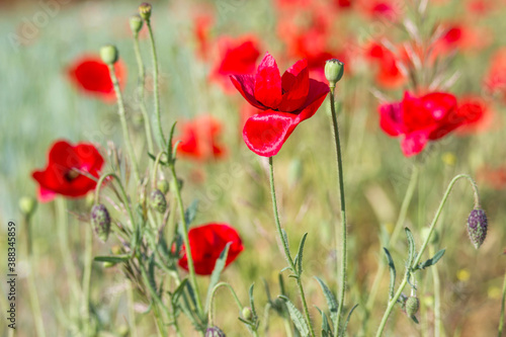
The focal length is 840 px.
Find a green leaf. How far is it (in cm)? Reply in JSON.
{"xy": [217, 272], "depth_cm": 43.7}
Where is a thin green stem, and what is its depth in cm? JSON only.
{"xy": [425, 245], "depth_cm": 38.6}
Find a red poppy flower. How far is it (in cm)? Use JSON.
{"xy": [277, 103], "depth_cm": 38.8}
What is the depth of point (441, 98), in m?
0.48
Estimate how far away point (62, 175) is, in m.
0.53
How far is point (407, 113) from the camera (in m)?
0.48
